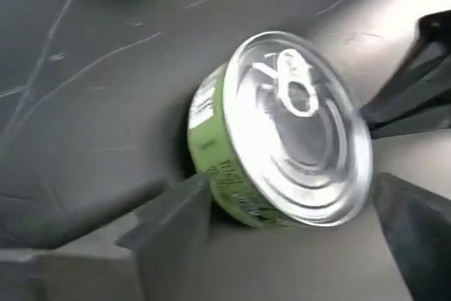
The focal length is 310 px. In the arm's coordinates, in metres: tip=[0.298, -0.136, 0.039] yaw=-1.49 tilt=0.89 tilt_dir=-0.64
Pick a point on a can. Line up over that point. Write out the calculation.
Can: at (282, 133)
Going straight down, the gripper lands at: (276, 187)
Gap right in the image ≈ 0.006 m
Gap up in the image ≈ 0.024 m
Image right, in the arm's axes = (cos(yaw), sin(yaw)) = (cos(-1.49), sin(-1.49)) = (0.081, -0.997)
Image up, in the arm's axes = (-sin(yaw), cos(yaw)) = (0.997, 0.081)
Move = gap right × image right + gap up × image up = 0.006 × (0.081, -0.997) + 0.024 × (0.997, 0.081) = (0.024, -0.004) m
Target = tip + move = (0.298, -0.136) + (0.024, -0.004) = (0.322, -0.140) m
Length of the move = √(0.024² + (-0.004)²) = 0.024 m
Lined up before moving (within 0.02 m)? 0.024 ≥ 0.02, so no
